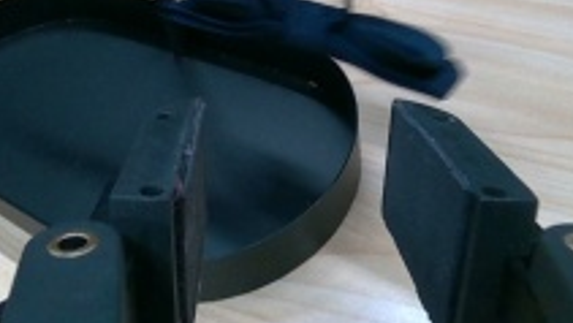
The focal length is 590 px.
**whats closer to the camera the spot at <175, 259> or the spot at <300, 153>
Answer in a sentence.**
Of the spot at <175, 259> and the spot at <300, 153>, the lower depth value goes to the spot at <175, 259>.

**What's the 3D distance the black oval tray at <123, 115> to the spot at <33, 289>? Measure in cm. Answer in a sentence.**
Measured point to point, the black oval tray at <123, 115> and the spot at <33, 289> are 28 centimeters apart.

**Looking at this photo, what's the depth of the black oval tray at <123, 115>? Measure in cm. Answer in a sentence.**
In this image, the depth of the black oval tray at <123, 115> is roughly 33 centimeters.

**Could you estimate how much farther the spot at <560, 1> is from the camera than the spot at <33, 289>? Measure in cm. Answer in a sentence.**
In this image, the spot at <560, 1> is behind the spot at <33, 289> by roughly 29 centimeters.

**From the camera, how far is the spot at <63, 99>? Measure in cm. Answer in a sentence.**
The spot at <63, 99> sits 35 centimeters from the camera.

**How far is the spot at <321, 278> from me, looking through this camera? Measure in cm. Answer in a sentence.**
The estimated depth of the spot at <321, 278> from the camera is 25 centimeters.

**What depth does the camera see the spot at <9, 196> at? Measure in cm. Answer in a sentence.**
The spot at <9, 196> appears at a camera distance of 30 centimeters.

